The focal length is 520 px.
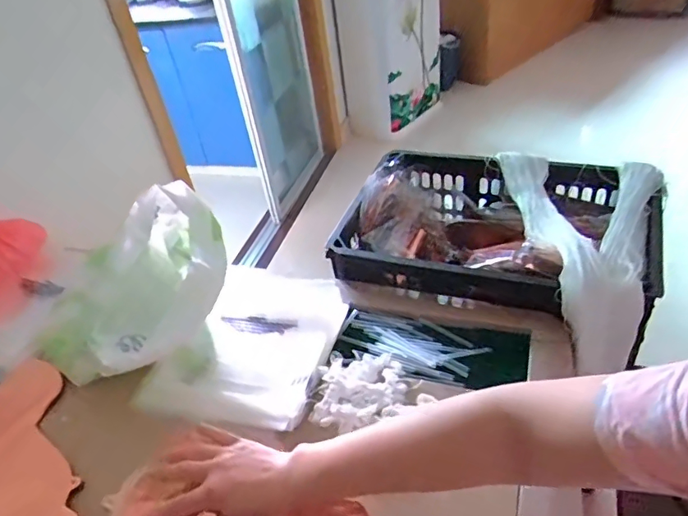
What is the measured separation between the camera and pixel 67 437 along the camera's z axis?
1.995ft

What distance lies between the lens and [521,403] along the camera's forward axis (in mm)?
407

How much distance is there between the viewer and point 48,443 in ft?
1.970

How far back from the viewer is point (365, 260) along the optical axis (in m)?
0.762

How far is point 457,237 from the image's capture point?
897 mm

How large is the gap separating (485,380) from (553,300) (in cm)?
13.8

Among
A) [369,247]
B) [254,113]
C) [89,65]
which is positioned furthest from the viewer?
[254,113]

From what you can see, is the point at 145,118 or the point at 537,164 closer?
the point at 537,164

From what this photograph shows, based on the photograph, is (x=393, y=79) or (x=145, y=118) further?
(x=393, y=79)

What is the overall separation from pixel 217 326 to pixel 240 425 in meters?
0.169

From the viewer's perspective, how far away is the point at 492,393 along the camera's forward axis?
42.0cm

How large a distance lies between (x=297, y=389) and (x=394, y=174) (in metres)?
0.450

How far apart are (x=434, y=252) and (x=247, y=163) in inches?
75.69

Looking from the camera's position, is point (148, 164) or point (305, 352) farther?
point (148, 164)

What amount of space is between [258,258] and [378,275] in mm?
1942

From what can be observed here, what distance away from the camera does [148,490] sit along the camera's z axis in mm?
521

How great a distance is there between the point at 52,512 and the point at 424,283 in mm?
515

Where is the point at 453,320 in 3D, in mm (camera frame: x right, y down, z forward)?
(146, 83, 689)

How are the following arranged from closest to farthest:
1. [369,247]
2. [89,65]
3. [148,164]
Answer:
[369,247] < [89,65] < [148,164]

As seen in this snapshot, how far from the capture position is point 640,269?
639 millimetres

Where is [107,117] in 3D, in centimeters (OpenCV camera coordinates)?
(-60.9, -36.2, 132.7)

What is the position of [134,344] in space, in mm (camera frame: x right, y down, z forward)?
(-252, 104, 621)

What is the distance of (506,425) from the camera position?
0.408 metres
